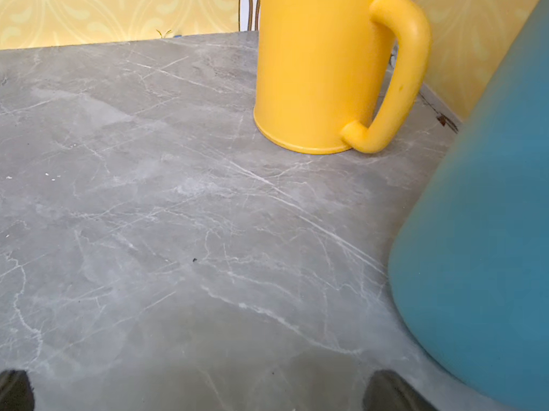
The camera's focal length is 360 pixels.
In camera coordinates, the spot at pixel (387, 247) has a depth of 24.4 cm.
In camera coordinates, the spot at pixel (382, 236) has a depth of 24.8 cm.
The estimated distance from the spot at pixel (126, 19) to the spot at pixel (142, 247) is 32.3 cm.
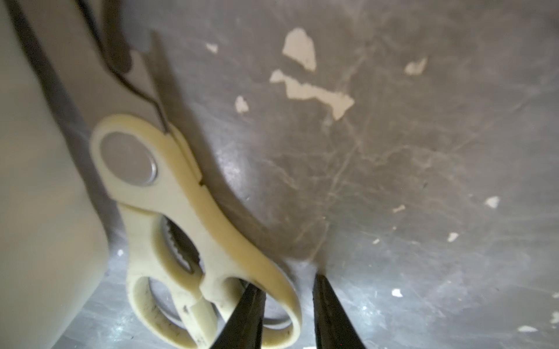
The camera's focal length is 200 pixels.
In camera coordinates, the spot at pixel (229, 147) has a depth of 6.6 cm.
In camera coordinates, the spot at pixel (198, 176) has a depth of 6.9 cm.
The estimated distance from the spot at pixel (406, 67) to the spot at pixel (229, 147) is 5.7 cm.
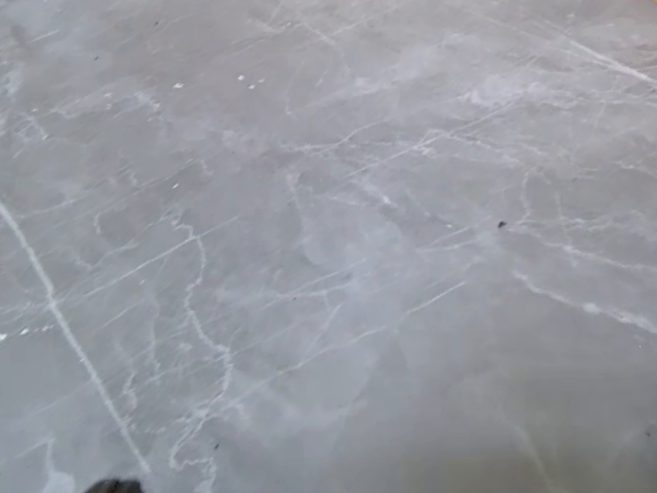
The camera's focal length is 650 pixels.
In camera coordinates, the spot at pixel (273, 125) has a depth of 26.4 cm.
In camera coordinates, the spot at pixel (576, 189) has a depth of 20.6 cm.
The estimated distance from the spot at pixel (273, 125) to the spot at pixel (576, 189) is 12.1 cm.
